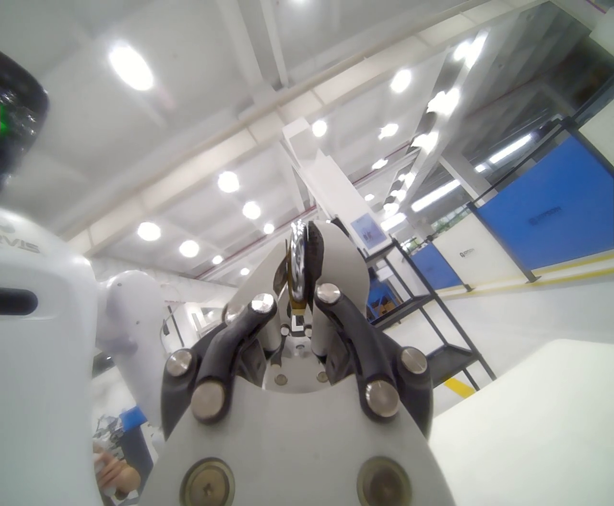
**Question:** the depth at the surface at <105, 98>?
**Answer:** Around 235.4 centimeters.

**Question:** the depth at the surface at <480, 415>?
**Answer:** Around 42.8 centimeters.

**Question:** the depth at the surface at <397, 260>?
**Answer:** Around 403.4 centimeters.

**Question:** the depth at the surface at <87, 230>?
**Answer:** Around 338.5 centimeters.

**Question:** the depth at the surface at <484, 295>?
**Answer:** Around 292.6 centimeters.

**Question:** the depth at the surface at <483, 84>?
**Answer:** Around 435.0 centimeters.

